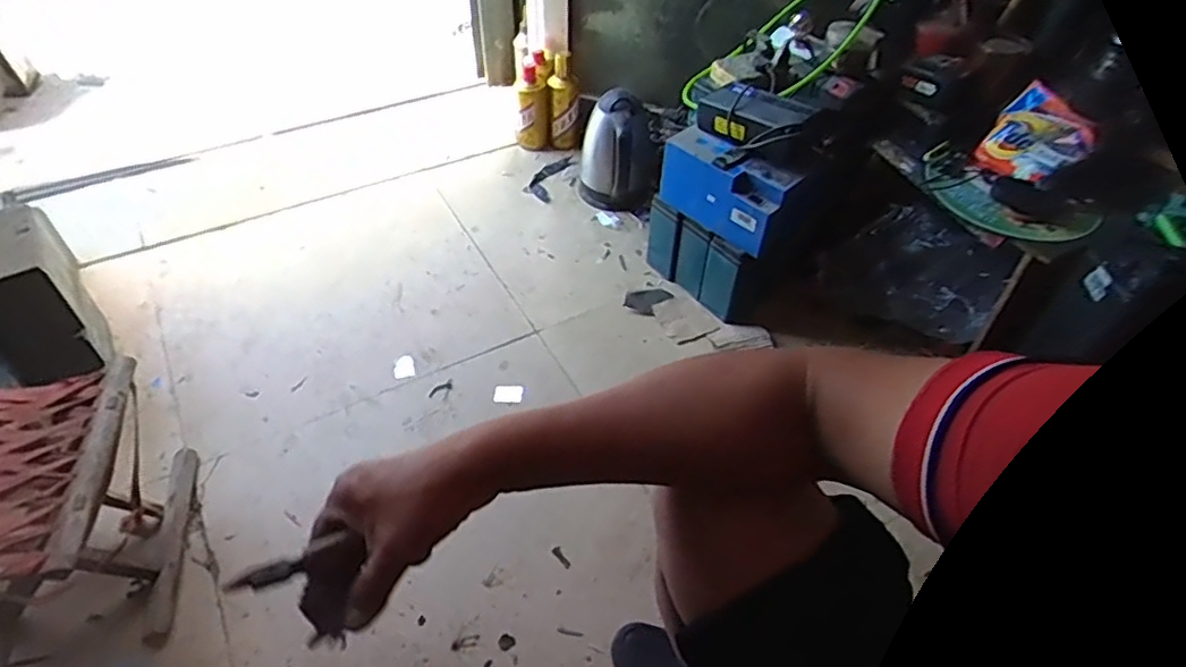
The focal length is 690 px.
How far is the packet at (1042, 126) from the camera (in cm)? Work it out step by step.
Edge pixels: (1046, 85), (979, 168)
Physical size ≈ 17.0 cm
Apparent size = √((1046 − 979)² + (168 − 85)²) = 107 px
Depth = focal length × physical size ÷ apparent size = 690 × 17.0 ÷ 107 = 109.6 cm
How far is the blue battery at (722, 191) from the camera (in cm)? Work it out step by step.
Edge pixels: (665, 145), (787, 201)
Physical size ≈ 22.7 cm
Apparent size = √((787 − 665)² + (201 − 145)²) = 134 px
Depth = focal length × physical size ÷ apparent size = 690 × 22.7 ÷ 134 = 116.9 cm
